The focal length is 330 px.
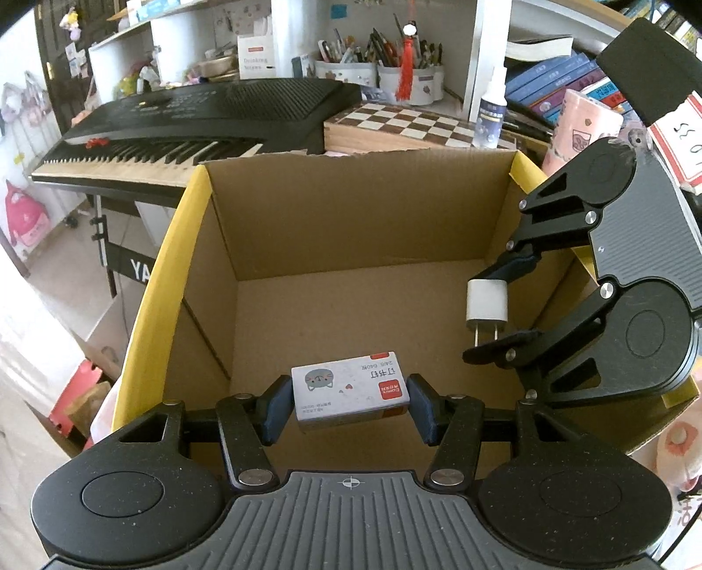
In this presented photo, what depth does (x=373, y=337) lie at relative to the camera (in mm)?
248

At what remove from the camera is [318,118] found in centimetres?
43.7

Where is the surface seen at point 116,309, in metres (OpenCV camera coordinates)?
(-0.894, 0.030, 0.998)

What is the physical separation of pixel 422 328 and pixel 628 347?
0.557 ft

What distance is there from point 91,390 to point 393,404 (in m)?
0.975

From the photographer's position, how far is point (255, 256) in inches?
10.21

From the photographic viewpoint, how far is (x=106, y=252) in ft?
2.948

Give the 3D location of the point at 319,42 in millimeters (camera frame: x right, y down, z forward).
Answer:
(-74, -564, 544)

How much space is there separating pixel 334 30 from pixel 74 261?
1.846 m

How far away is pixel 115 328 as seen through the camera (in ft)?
3.263

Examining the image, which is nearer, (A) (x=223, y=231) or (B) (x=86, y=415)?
(A) (x=223, y=231)

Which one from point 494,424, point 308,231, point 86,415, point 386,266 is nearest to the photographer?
point 494,424

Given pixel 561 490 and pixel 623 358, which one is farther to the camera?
pixel 623 358

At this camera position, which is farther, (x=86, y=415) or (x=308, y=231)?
(x=86, y=415)

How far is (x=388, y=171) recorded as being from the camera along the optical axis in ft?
0.707

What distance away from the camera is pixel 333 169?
210 mm

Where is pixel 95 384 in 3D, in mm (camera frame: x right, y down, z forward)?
(-757, 244, 717)

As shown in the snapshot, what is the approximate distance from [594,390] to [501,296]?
0.328ft

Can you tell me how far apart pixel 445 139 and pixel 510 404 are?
1.119ft

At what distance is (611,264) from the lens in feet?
0.354

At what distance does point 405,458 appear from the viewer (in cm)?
19.0

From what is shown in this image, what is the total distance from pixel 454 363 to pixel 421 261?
4.05 inches

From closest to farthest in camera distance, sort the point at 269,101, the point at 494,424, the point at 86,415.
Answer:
the point at 494,424, the point at 269,101, the point at 86,415
